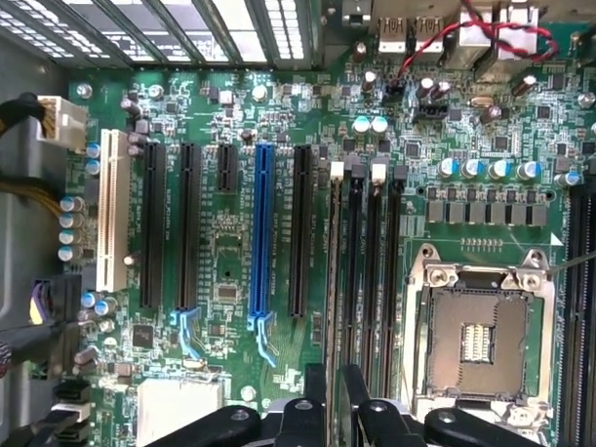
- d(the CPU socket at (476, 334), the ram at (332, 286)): 8 cm
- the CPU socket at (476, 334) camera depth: 20 cm
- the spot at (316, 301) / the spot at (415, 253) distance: 6 cm
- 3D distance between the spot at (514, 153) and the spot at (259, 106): 14 cm
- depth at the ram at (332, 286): 21 cm
